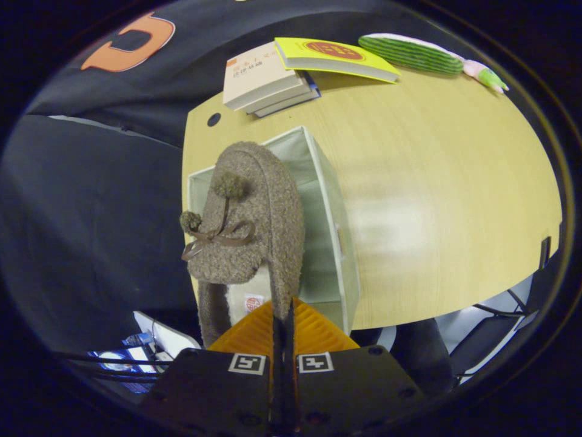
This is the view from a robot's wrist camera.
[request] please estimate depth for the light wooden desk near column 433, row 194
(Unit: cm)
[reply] 28.3
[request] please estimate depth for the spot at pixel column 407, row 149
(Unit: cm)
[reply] 30.9
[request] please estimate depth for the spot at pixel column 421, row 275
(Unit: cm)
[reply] 27.7
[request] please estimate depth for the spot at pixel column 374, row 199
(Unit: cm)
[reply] 32.9
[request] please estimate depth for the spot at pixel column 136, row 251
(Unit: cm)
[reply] 68.2
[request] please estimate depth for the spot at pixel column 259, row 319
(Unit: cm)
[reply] 10.7
